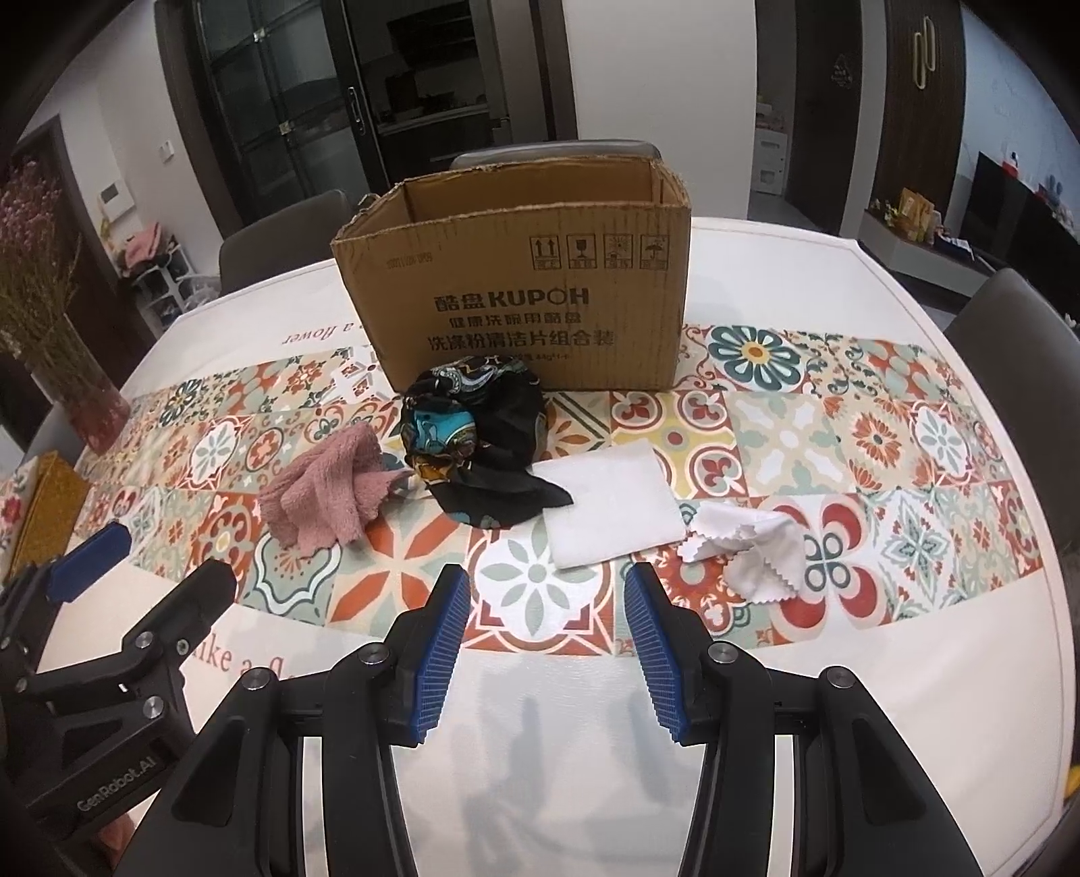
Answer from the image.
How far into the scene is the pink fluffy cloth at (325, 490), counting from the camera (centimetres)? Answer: I'd estimate 24.3 cm.
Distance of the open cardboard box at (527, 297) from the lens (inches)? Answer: The open cardboard box at (527, 297) sits about 9.9 in away.
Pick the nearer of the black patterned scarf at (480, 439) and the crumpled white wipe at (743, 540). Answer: The crumpled white wipe is the nearer one.
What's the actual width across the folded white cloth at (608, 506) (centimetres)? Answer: roughly 8.1 cm
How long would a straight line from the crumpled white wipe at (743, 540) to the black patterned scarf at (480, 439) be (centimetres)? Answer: Approximately 17.7 cm.
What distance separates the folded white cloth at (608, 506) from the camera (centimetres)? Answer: The depth is 25.3 cm.
